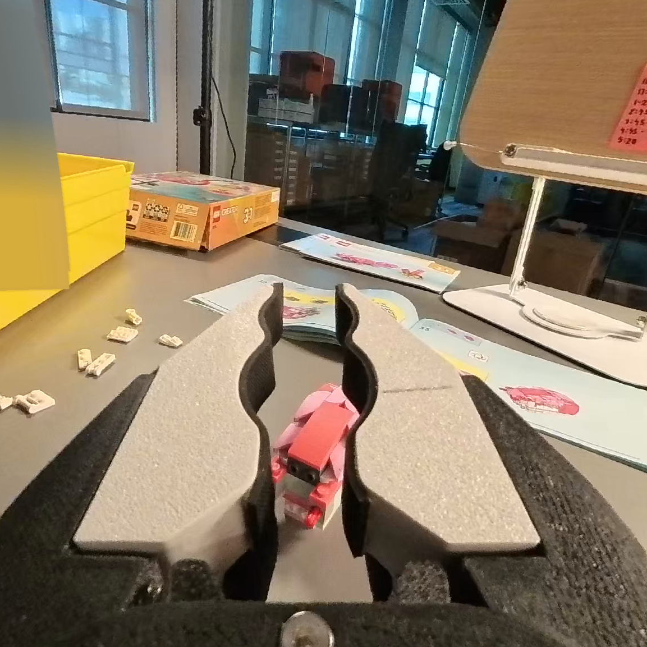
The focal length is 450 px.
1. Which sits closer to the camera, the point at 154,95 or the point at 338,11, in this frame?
point at 154,95
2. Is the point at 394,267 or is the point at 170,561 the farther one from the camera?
point at 394,267
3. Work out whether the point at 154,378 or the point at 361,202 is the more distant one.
point at 361,202
